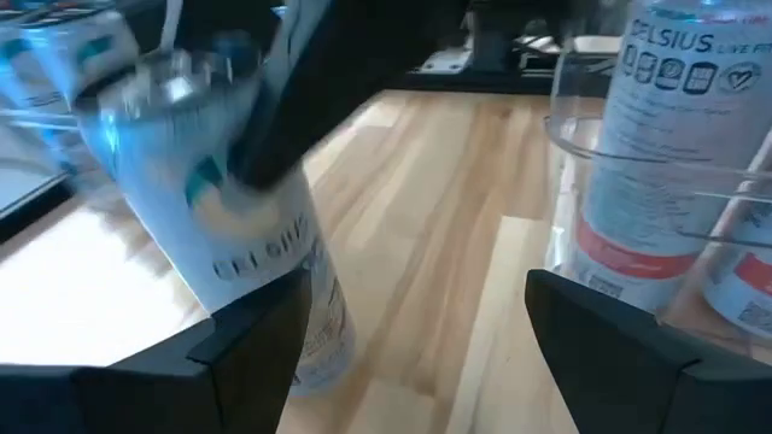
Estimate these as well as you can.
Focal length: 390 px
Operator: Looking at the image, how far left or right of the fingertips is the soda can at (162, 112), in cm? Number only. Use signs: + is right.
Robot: -6.2
